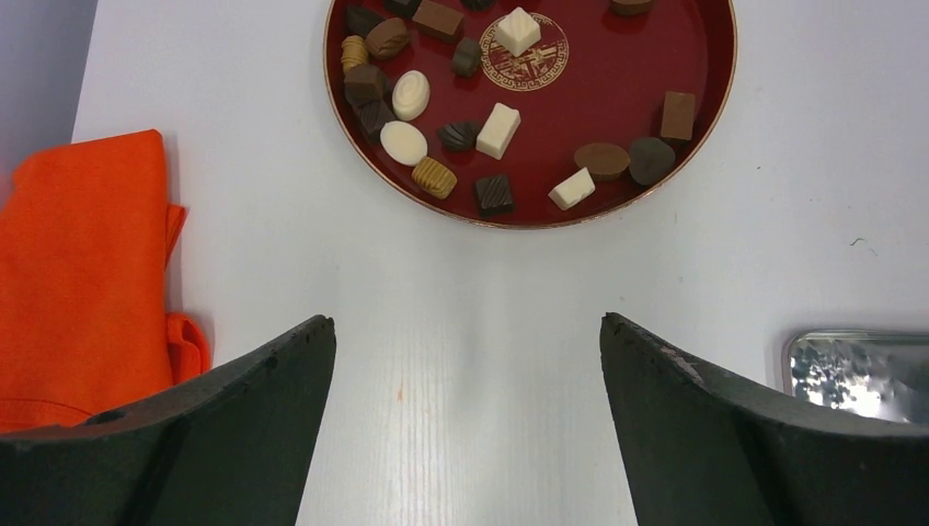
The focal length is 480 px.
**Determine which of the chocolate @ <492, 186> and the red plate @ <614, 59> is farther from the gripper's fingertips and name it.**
the red plate

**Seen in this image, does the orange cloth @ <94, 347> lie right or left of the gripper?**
left

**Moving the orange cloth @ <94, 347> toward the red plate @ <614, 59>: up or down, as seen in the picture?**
up

